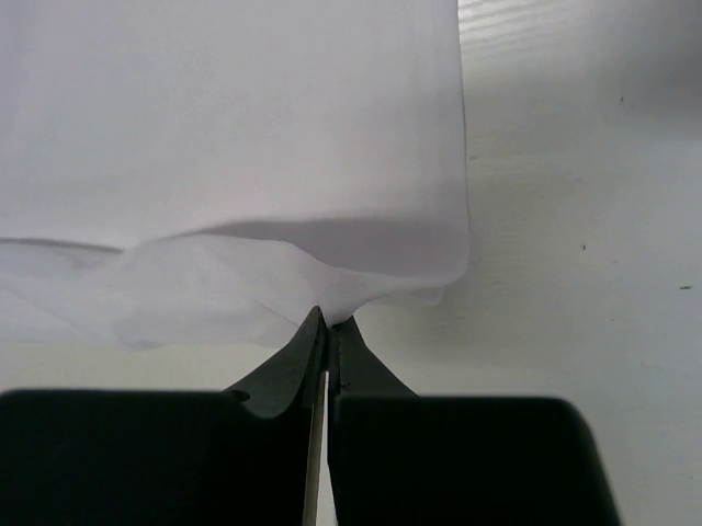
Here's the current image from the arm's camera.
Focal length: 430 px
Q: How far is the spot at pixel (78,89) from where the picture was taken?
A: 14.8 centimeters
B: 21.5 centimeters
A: B: 21.5 centimeters
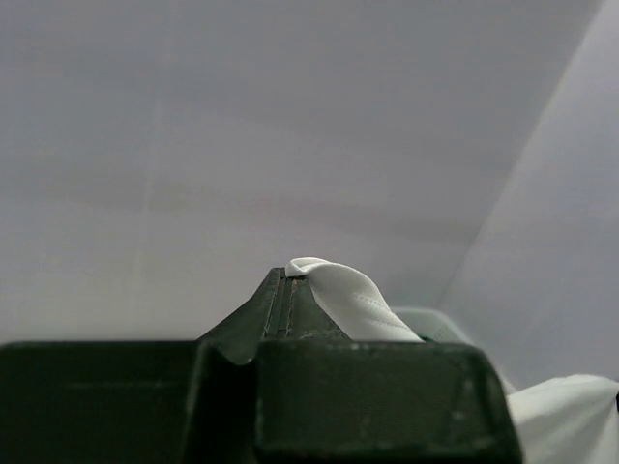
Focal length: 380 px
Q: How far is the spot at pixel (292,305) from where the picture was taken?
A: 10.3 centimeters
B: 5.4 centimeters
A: A: 10.3 centimeters
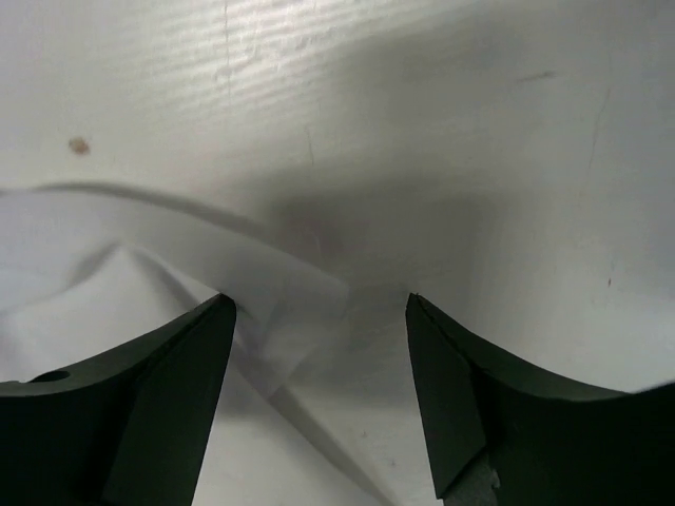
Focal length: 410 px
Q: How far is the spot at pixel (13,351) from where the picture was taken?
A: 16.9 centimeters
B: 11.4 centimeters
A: A: 16.9 centimeters
